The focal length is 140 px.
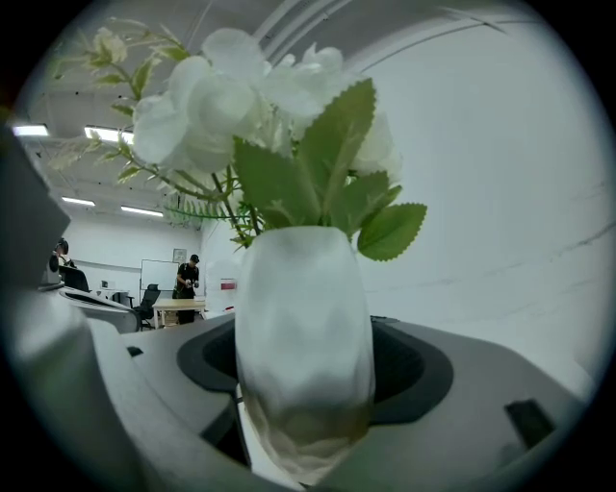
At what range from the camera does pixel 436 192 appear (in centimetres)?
37.3

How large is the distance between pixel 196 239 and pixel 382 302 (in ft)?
23.183

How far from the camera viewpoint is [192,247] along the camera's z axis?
523.4 centimetres

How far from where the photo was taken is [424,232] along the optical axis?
39.5cm

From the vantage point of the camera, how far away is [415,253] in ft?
1.344

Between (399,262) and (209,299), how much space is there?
1598 millimetres

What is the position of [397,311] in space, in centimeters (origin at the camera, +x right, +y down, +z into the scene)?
(29.7, 22.7, 42.0)

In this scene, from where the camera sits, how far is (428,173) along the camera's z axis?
1.281ft

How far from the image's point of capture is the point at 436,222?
1.215 feet

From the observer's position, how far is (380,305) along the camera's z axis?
0.465 m

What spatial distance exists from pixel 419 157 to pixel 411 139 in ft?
0.310

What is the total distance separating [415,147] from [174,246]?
746.7 centimetres

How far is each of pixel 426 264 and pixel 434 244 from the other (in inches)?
2.67

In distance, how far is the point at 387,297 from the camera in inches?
17.87

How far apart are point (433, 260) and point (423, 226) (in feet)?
0.381

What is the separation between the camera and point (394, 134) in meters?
0.483

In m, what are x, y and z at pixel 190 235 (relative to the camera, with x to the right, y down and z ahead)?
(-5.109, -0.379, 5.239)

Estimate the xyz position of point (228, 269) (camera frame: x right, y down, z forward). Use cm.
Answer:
(-85.4, 26.6, 142.3)
